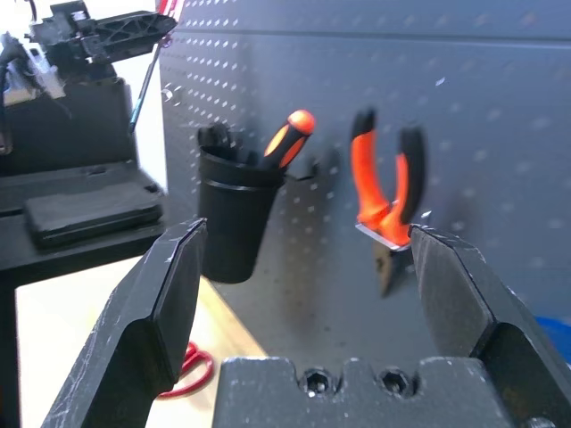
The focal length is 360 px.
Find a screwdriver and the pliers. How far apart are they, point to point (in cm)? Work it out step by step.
Screwdriver: at (294, 133), depth ≈ 28.8 cm
Pliers: at (385, 220), depth ≈ 24.2 cm
Offset across the image ≈ 9.2 cm
Depth offset = 28.8 − 24.2 = 4.6 cm
Distance = √(offset across the image² + depth offset²) = √(9.2² + 4.6²) = 10.3 cm
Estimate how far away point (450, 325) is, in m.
0.10
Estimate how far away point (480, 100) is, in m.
0.21
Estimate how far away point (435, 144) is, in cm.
24.0
